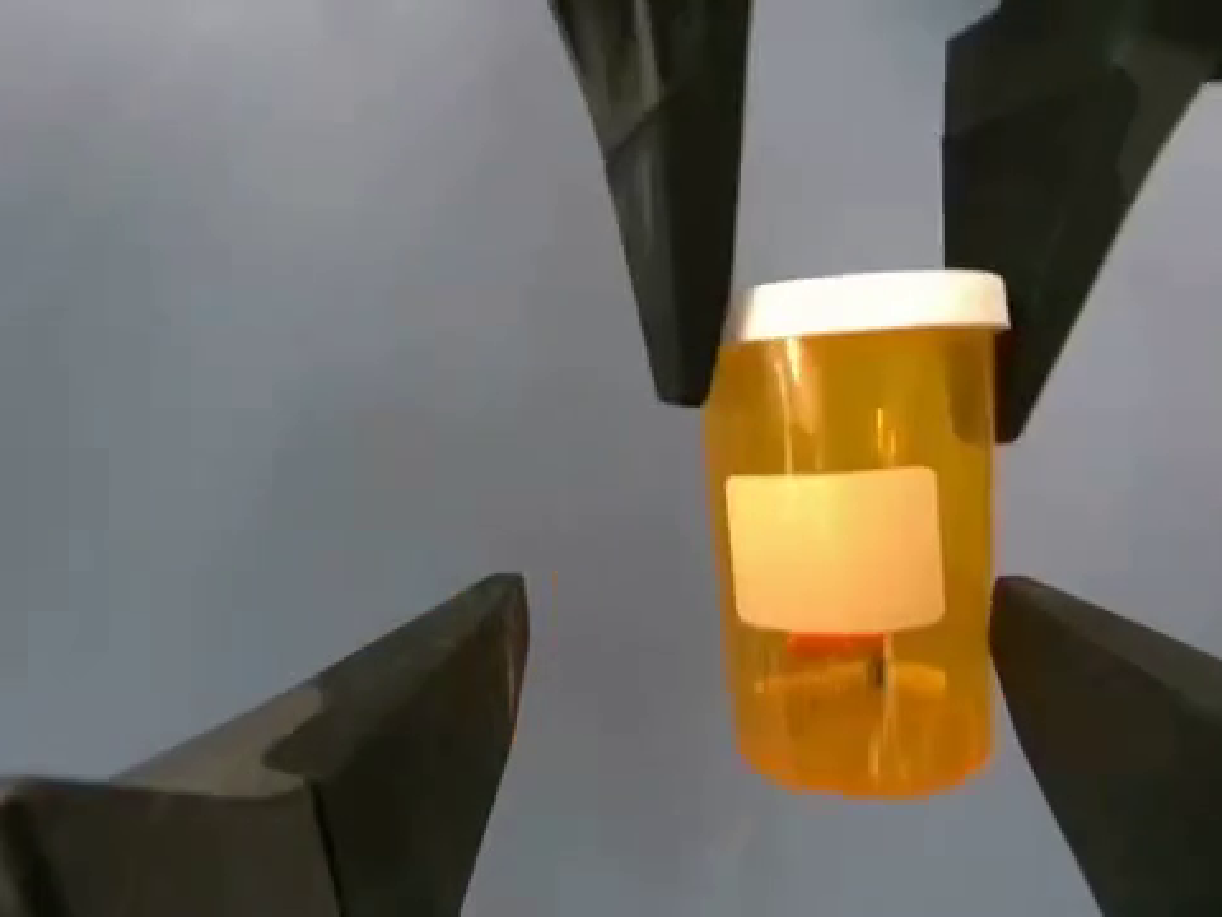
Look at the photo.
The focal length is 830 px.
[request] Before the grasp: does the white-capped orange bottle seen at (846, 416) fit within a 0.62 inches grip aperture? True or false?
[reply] false
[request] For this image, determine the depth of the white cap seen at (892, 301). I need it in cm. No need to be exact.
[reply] 10 centimetres
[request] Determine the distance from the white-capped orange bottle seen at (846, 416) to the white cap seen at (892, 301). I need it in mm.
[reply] 15 millimetres
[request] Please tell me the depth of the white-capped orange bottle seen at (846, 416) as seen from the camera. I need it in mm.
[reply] 100 millimetres
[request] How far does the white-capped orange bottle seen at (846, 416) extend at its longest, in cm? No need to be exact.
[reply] 6 centimetres
